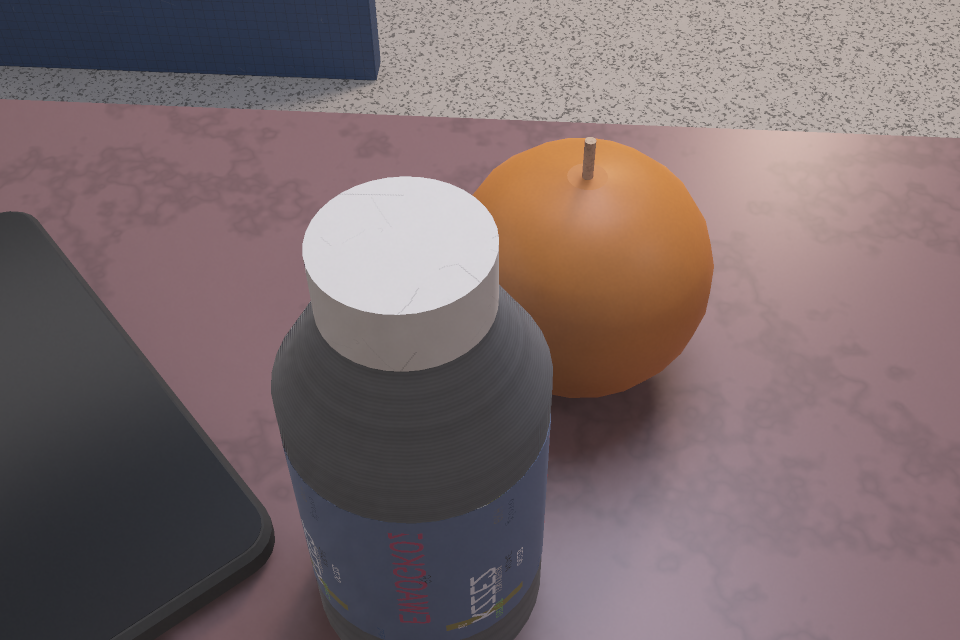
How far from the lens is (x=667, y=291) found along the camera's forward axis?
0.790ft

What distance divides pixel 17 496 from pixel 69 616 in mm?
35

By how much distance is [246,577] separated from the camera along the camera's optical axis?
0.243 metres

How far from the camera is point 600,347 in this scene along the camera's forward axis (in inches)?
9.51

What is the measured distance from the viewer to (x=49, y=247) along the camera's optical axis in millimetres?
302

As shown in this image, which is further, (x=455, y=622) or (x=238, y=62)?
(x=238, y=62)

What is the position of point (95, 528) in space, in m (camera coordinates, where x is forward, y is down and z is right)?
(0.244, 0.046, -0.085)

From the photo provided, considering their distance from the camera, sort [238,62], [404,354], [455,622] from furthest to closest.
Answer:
1. [238,62]
2. [455,622]
3. [404,354]

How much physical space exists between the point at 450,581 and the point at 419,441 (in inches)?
1.53

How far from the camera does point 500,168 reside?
0.850 ft

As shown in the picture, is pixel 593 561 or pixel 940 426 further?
pixel 940 426

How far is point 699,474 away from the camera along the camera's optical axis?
0.858 ft

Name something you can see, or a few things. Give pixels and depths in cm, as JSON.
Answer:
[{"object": "bottle", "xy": [415, 418], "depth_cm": 17.2}]

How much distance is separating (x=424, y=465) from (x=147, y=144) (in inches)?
8.22

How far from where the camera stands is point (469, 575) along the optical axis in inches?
7.90

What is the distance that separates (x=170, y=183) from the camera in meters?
0.332

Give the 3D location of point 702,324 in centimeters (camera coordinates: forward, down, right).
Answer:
(29.3, 0.1, 5.9)

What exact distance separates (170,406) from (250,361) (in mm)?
27
